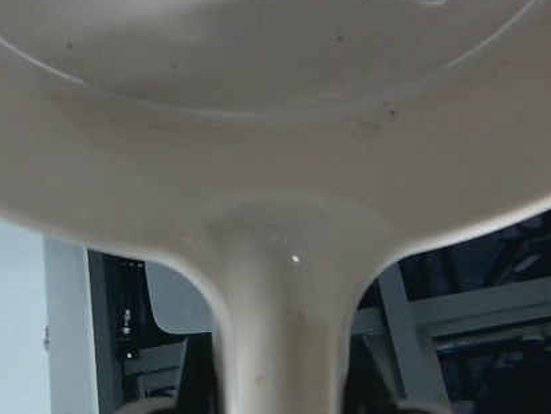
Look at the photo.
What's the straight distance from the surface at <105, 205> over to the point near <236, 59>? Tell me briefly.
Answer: 2.5 in
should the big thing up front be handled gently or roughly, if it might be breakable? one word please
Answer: gently
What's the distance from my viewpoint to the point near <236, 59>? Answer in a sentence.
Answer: It's 7.2 in away.
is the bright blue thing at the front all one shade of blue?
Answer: the thing at the front isn't blue, it's cream or off-white.
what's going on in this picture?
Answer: a big shiny cream-coloured thing with a wide top and a narrow stem fills most of the view, with pale frames and dark areas behind it.
